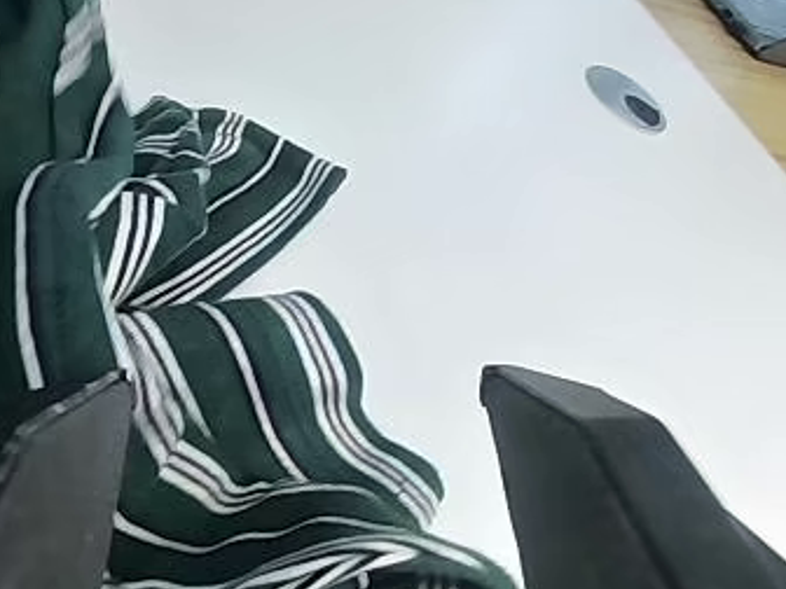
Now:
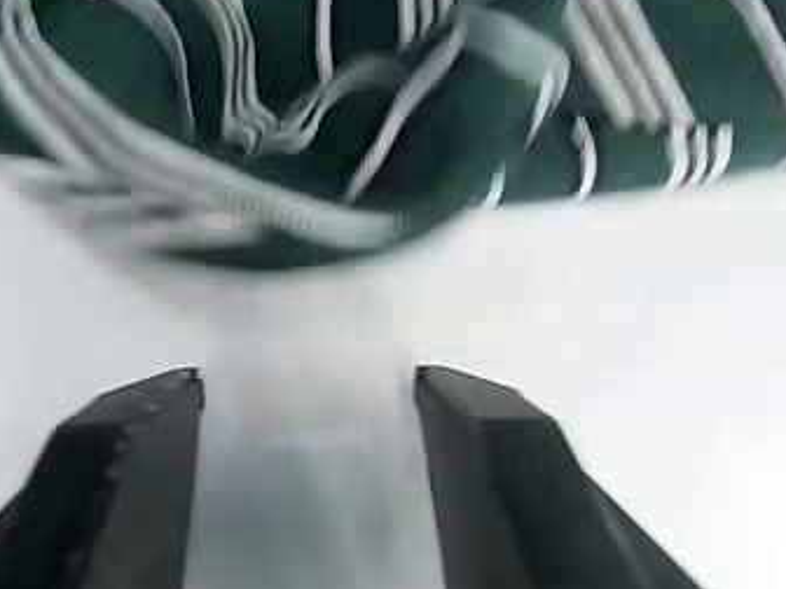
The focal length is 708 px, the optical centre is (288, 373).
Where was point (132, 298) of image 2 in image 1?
out of view
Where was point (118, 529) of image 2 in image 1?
on the gripper
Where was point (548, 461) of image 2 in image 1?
on the gripper
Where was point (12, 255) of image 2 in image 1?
out of view
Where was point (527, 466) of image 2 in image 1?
on the gripper
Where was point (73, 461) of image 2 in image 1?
on the gripper
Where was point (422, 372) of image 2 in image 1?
on the gripper
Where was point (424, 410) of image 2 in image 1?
on the gripper
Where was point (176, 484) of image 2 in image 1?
on the gripper
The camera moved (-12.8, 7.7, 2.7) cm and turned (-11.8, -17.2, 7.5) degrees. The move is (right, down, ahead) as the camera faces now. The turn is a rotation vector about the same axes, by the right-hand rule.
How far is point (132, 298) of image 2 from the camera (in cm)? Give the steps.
Match in image 1: out of view, so can't triangulate
Estimated depth ≈ 10.6 cm
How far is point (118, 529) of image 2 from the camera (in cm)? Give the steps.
Match in image 1: it moves with the camera, so can't triangulate
Estimated depth ≈ 6.6 cm
